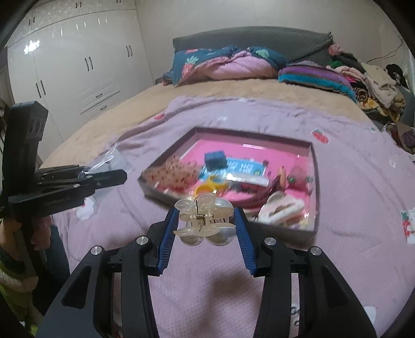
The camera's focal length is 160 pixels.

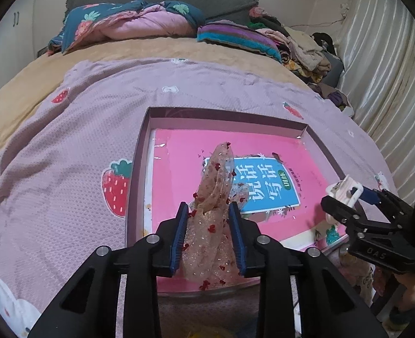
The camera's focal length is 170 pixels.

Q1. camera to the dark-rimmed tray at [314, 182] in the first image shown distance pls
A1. approx. 23.2 centimeters

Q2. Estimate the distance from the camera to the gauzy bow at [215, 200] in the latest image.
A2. approx. 11.9 centimeters

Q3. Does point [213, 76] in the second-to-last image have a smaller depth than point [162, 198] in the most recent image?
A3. nope

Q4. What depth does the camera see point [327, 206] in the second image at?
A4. approx. 14.5 centimeters

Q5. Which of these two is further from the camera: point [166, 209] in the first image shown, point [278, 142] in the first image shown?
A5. point [278, 142] in the first image shown

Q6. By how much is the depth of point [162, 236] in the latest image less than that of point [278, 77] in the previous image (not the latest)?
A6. 97.6 centimeters

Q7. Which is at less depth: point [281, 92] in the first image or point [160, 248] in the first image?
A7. point [160, 248] in the first image

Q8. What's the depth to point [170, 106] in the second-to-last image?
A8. approx. 68.4 centimeters

